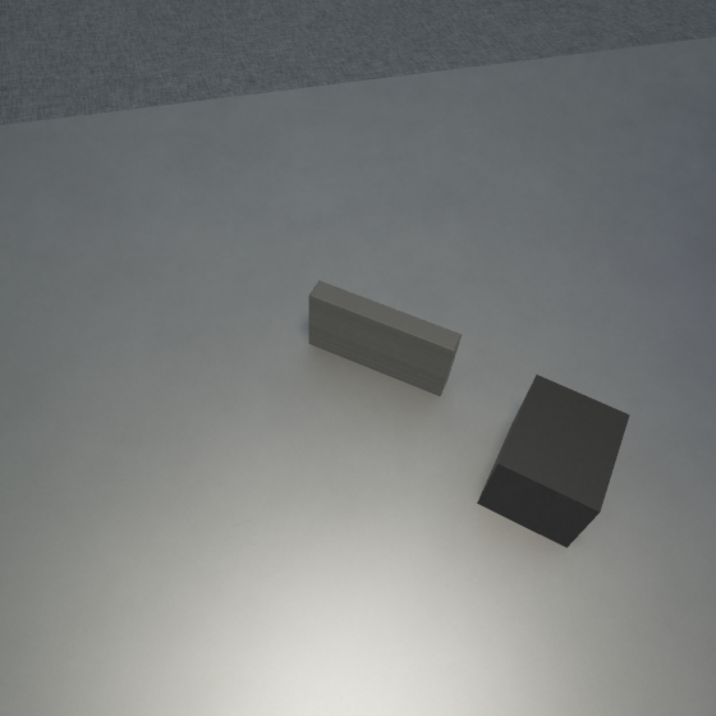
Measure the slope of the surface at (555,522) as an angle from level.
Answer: 90°.
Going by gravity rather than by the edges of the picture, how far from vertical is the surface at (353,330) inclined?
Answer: 0°.
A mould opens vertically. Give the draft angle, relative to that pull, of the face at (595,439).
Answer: 90°.
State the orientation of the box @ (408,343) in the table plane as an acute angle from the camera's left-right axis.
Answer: 24°.
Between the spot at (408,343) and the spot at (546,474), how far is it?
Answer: 10.3 centimeters.
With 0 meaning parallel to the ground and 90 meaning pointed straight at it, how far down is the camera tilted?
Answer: 53°.
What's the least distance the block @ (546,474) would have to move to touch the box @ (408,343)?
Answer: 4.4 centimeters.
